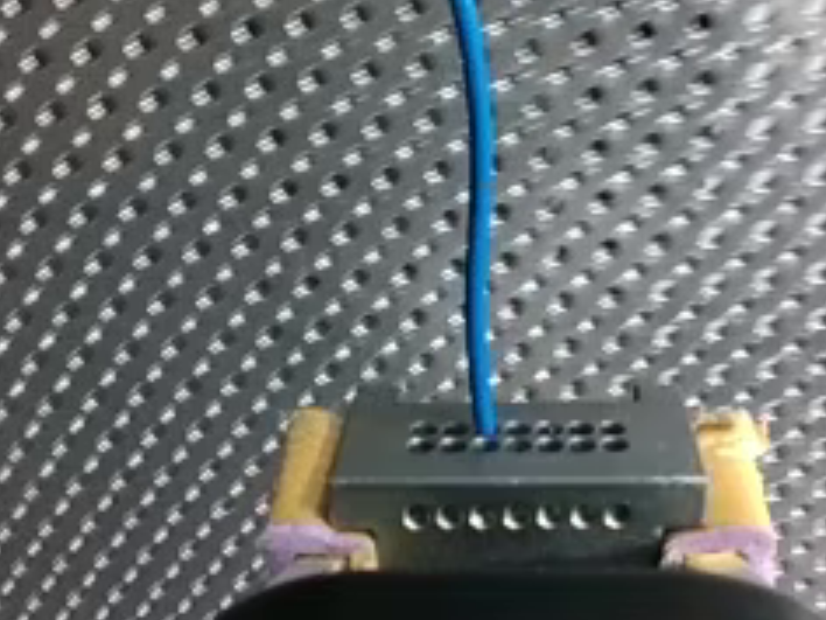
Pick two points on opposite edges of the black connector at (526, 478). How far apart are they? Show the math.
Real size ~ 4.0 cm
Endpoints: (327, 478), (701, 478)
Size in the image = 701 - 327 = 374 px
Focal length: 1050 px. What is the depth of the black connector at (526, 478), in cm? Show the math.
Distance = focal length * real size / size in the image = 1050 * 4.0 / 374 = 11.2 cm
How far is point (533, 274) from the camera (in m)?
0.414
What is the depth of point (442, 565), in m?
0.117
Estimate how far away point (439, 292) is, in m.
0.421
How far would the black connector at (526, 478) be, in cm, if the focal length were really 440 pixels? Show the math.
Distance = focal length * real size / size in the image = 440 * 4.0 / 374 = 4.7 cm
